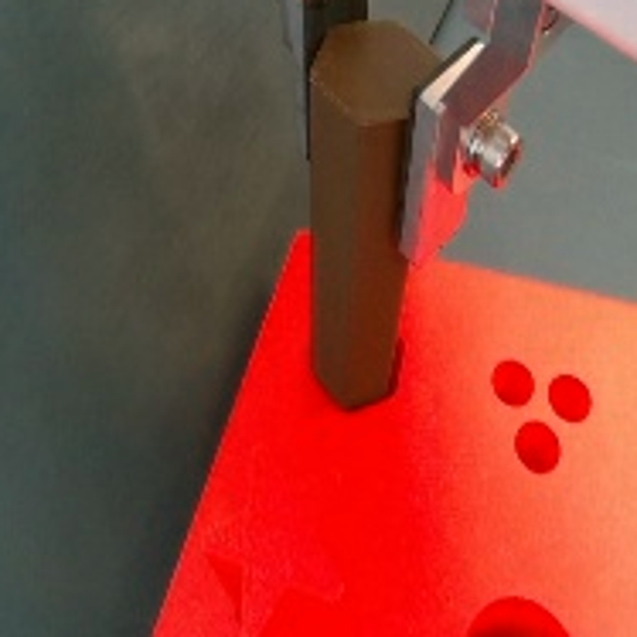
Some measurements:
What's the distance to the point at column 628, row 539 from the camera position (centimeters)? About 16.6 cm from the camera.
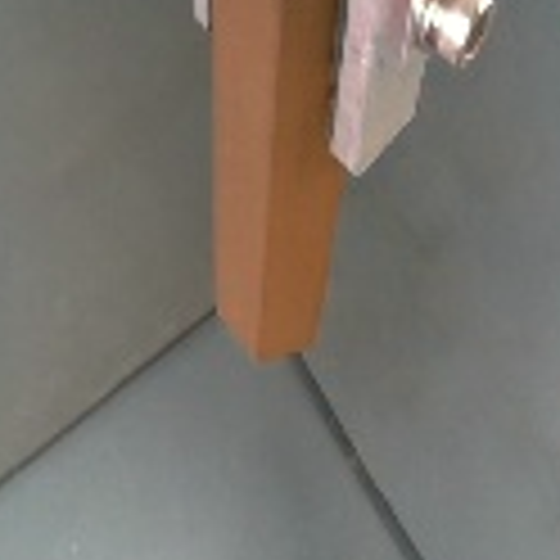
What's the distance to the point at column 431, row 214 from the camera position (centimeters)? About 36.4 cm from the camera.
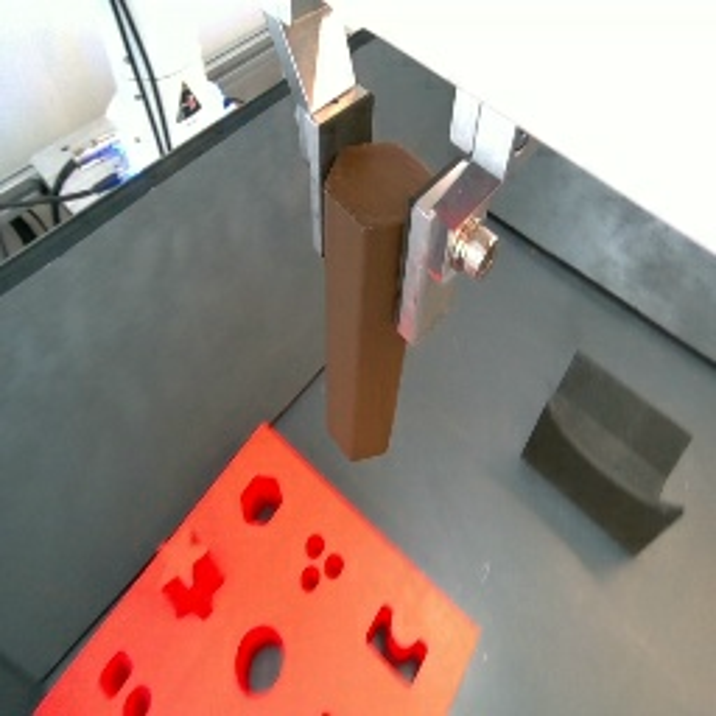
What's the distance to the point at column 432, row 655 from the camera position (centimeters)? About 32.4 cm from the camera.
